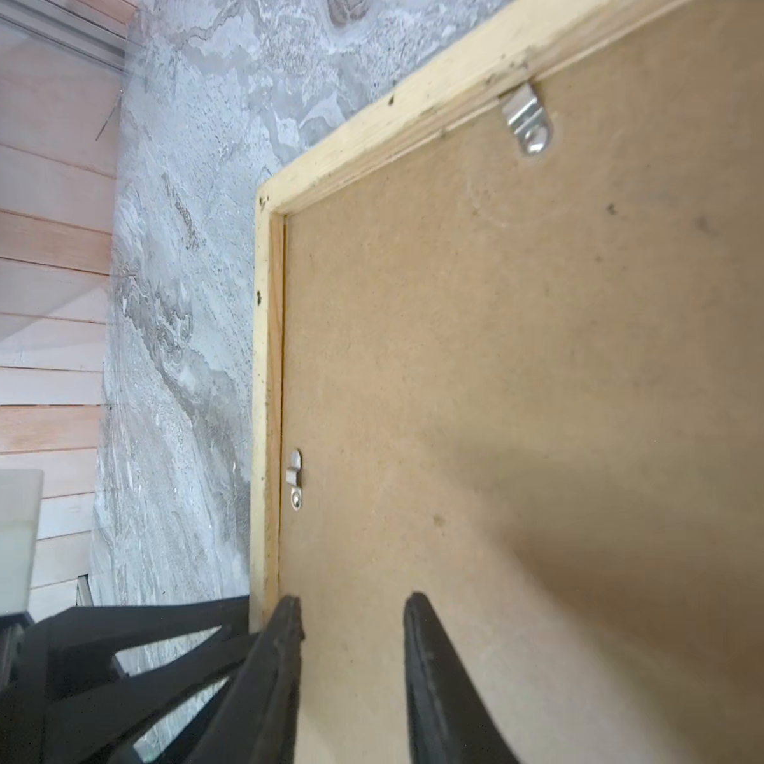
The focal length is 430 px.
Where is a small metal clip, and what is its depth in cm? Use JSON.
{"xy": [526, 115], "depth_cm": 10.4}
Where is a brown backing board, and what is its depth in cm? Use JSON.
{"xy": [632, 367], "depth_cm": 8.7}
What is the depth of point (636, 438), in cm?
8.7
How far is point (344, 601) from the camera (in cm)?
15.6
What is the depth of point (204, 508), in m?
0.289
